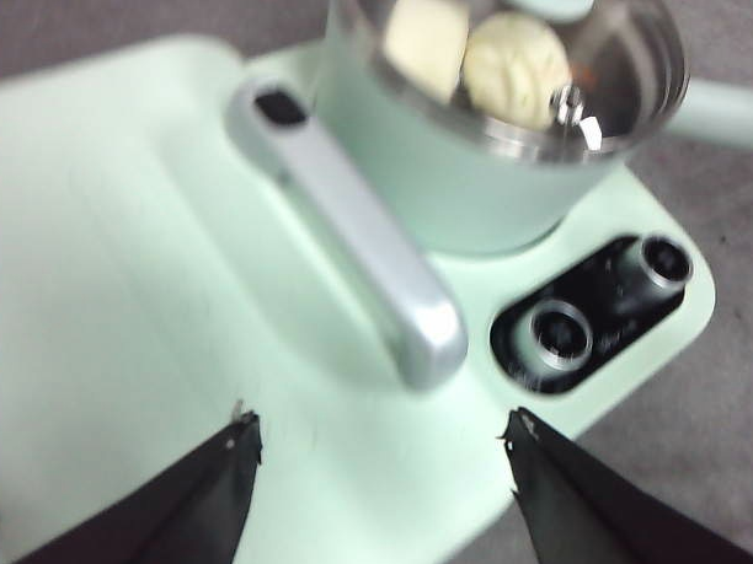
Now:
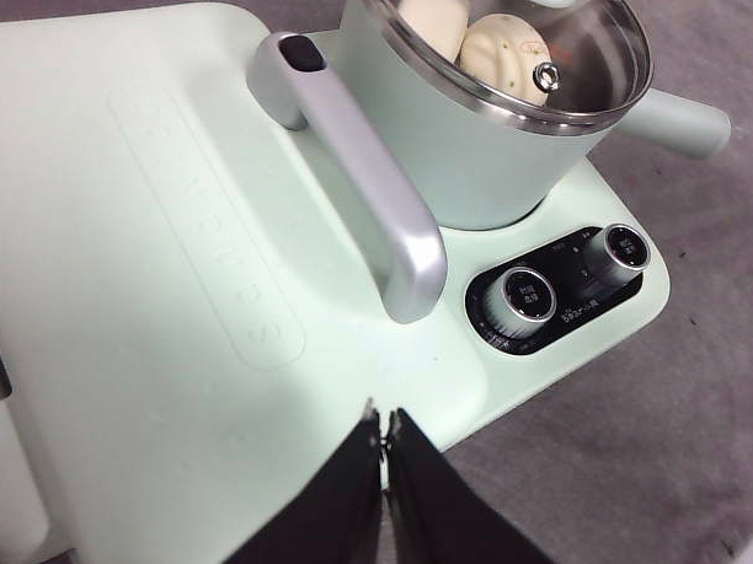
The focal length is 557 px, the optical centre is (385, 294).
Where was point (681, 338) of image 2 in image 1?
[726, 335]
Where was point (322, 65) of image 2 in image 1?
[308, 115]
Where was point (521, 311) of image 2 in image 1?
[553, 352]
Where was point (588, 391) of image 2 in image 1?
[629, 409]
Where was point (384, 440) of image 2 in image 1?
on the gripper
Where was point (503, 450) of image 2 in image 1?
hidden
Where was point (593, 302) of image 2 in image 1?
[632, 323]
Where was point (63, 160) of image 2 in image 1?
[30, 258]
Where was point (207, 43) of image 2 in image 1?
[177, 90]
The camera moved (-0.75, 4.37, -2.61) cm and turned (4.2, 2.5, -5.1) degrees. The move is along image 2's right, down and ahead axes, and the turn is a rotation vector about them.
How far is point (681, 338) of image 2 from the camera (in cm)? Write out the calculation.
Same point in image 1: (726, 335)
Lens distortion: small
Without the rotation = (726, 335) rotated by (-4.2, -2.5, 5.1) degrees = (690, 403)
Shift in y = 403 − 338 = 65 px
Pixels from centre = 403 − 294 = 109 px
Depth = (focal length × move down − pixels from centre × move ahead) / shift = (557 × 4.37 − 109 × (-2.61)) / 65 = (2434.09 − (-284.49)) / 65 = 2718.58 / 65 = 41.8 cm
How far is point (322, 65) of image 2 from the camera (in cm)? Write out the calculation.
Same point in image 1: (308, 115)
Lens distortion: small
Without the rotation = (308, 115) rotated by (-4.2, -2.5, 5.1) degrees = (299, 151)
Shift in y = 151 − 65 = 86 px
Pixels from centre = 151 − 294 = -143 px
Depth = (focal length × move down − pixels from centre × move ahead) / shift = (557 × 4.37 − (-143) × (-2.61)) / 86 = (2434.09 − 373.23) / 86 = 2060.86 / 86 = 24.0 cm
